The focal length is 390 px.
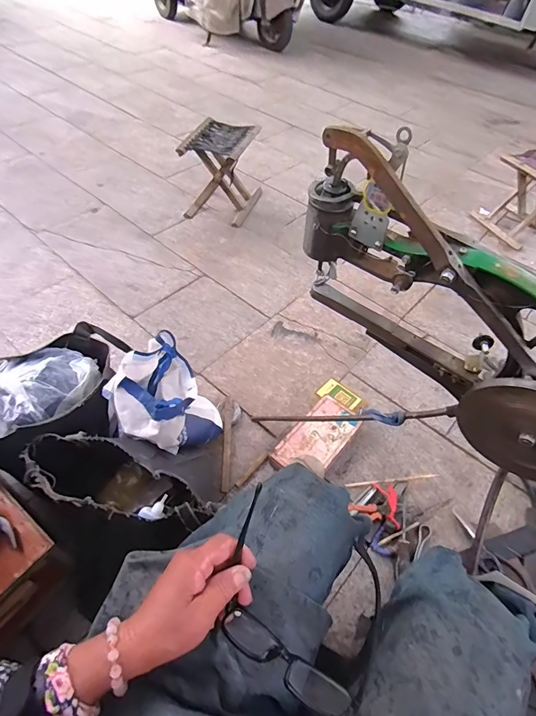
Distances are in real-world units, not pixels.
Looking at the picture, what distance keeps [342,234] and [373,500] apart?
60.1 centimetres

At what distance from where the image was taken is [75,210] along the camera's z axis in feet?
4.711

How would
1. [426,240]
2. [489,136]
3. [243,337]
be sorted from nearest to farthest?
[426,240]
[243,337]
[489,136]

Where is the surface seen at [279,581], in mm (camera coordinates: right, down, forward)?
(11, 219, 386)

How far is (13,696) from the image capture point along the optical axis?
11.19 inches

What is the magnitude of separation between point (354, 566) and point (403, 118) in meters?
2.133

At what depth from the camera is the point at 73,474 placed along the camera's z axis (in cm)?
86.4

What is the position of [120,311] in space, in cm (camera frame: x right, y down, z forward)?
(-43.7, -13.9, 116.3)

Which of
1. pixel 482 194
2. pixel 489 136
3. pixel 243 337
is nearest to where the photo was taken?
pixel 243 337

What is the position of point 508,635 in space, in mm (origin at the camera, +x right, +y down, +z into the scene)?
(218, 250, 355)

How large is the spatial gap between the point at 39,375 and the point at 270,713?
0.621 meters

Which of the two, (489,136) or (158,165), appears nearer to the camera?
(158,165)

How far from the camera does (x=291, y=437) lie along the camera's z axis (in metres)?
0.897

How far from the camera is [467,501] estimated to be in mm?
858

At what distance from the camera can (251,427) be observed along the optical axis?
95.9 cm

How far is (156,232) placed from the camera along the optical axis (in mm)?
1367

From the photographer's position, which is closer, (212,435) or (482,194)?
(212,435)

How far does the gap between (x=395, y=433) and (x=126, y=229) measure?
110.2 centimetres

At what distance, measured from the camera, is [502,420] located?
0.490m

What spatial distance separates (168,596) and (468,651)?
0.272 metres

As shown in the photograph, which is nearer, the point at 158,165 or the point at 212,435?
the point at 212,435

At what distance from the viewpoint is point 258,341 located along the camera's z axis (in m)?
1.107

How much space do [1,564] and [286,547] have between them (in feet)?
1.522
